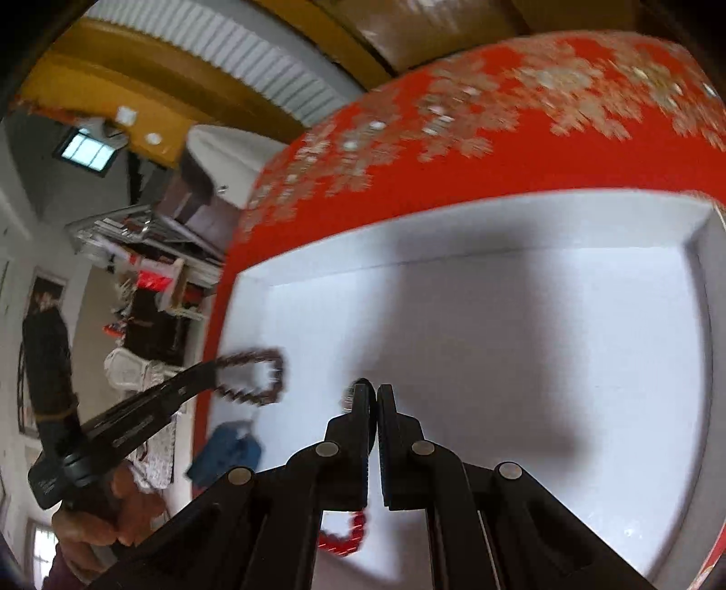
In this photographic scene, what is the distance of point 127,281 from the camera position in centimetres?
252.6

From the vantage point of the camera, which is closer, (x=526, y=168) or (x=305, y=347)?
(x=526, y=168)

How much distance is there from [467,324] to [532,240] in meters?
0.054

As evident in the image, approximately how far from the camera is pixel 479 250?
0.133 meters

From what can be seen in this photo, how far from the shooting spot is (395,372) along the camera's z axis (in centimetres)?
14.9

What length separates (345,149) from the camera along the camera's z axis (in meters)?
0.258

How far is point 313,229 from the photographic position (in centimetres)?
24.5

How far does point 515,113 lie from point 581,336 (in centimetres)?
16.4

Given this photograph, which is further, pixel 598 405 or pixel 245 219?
pixel 245 219

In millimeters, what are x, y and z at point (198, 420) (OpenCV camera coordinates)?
(-230, 134, 319)

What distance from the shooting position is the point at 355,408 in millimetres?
104

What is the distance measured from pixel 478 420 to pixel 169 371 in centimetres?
315.8

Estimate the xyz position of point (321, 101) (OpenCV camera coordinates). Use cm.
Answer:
(-14.3, -70.7, 68.5)

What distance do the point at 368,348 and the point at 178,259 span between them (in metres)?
2.609

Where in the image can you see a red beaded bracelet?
(345,536)

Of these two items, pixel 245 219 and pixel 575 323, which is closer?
pixel 575 323

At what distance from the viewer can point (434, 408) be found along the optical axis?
0.129m

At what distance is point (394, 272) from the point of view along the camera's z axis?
168 mm
